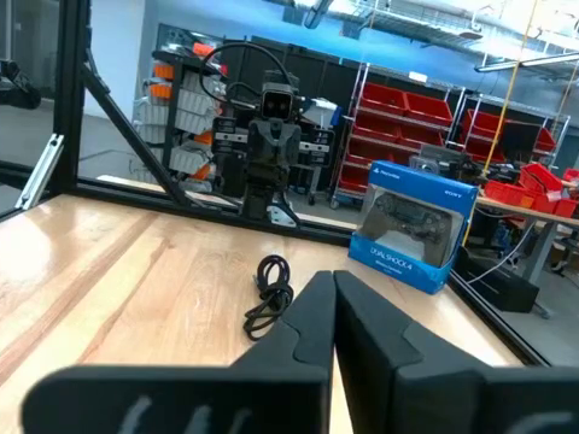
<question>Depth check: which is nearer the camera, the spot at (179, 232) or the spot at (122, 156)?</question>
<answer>spot at (179, 232)</answer>
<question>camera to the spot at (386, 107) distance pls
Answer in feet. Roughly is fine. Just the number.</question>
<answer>12</answer>
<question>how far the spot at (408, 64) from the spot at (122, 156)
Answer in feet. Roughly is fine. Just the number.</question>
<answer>11</answer>
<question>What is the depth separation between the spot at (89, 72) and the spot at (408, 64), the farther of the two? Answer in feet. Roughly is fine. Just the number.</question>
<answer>13</answer>
